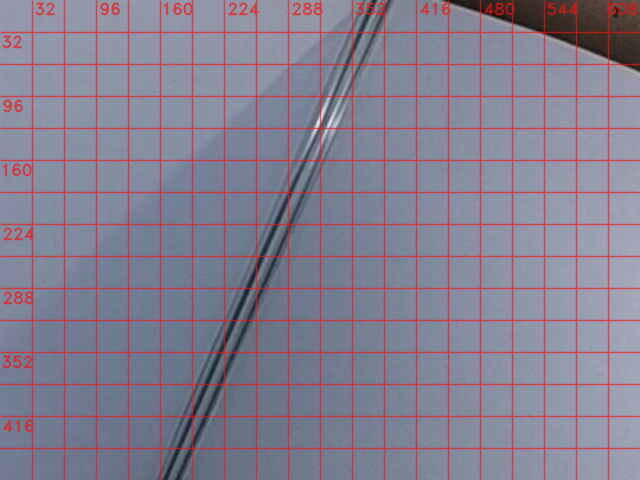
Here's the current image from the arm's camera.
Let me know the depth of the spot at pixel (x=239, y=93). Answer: 722 mm
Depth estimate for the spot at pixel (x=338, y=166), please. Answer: 894 mm
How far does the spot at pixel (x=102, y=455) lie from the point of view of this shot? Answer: 804 mm
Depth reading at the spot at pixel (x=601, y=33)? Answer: 2987 mm
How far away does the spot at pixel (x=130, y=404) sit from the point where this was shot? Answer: 810 mm
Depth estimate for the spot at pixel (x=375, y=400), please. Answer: 836 mm
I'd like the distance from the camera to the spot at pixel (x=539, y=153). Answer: 766 mm
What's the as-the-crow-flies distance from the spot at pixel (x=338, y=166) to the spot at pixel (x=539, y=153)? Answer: 286 mm
